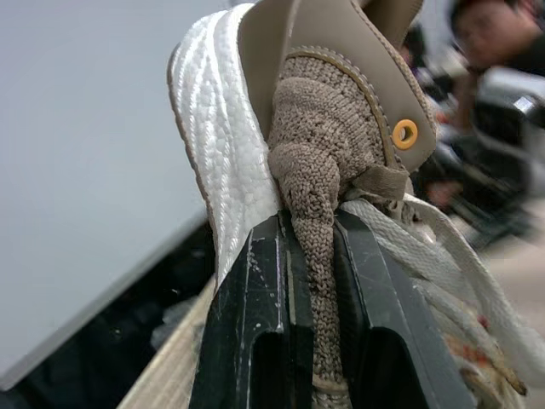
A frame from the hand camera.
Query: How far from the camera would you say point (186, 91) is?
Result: 4.9in
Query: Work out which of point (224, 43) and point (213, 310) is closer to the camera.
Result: point (213, 310)
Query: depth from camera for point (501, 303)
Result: 3.8in
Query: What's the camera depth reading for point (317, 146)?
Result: 3.4in
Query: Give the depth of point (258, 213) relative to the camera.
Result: 3.6in
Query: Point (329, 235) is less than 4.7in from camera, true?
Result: yes
